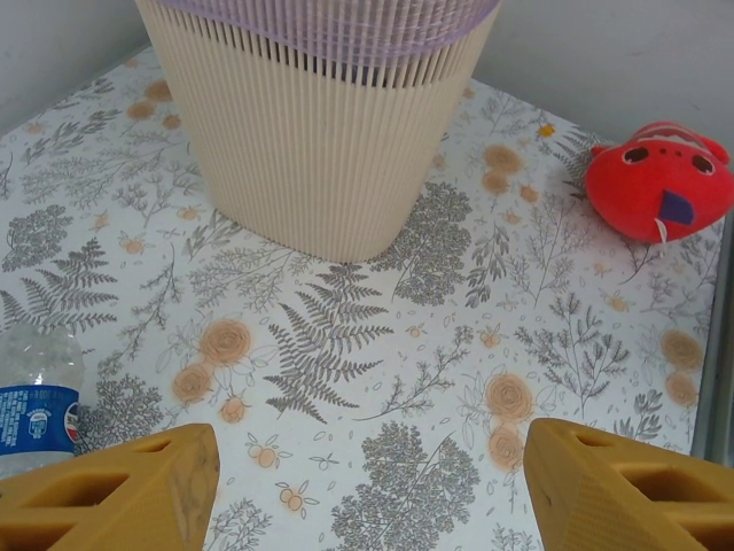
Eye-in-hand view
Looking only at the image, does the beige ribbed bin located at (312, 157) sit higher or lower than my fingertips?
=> Higher
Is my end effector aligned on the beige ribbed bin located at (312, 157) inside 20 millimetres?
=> No
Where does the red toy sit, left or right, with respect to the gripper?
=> right
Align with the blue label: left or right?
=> left
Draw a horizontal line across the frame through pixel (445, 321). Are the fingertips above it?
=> No
